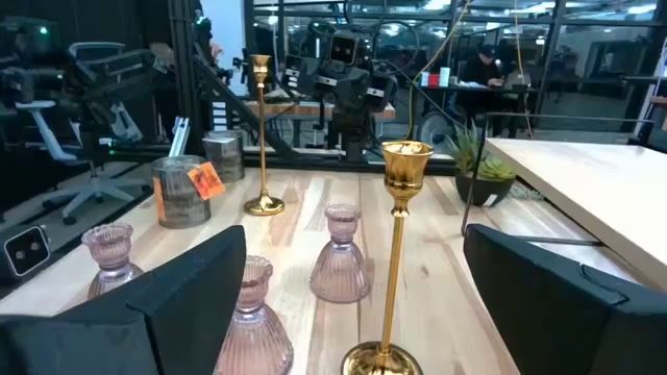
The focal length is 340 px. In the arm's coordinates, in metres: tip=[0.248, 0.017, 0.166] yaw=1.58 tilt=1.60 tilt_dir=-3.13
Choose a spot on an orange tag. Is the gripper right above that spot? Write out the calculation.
Orange tag: pixel (206, 180)
Spot straight below the gripper: below the image
Error right in the image: about -0.193 m
Error up in the image: about 0.366 m
Image right, in the arm's axes = (cos(yaw), sin(yaw)) = (cos(1.58), sin(1.58)) = (-0.009, 1.000)
Image up, in the arm's axes = (-sin(yaw), cos(yaw)) = (-1.000, -0.009)
Move = error right * image right + error up * image up = -0.193 * (-0.009, 1.000) + 0.366 * (-1.000, -0.009) = (-0.364, -0.196) m
Target = tip + move = (0.248, 0.017) + (-0.364, -0.196) = (-0.116, -0.179) m
Length of the move = sqrt((-0.364)^2 + (-0.196)^2) = 0.413 m
Lined up (within 0.02 m)? 0.413 >= 0.02, so no
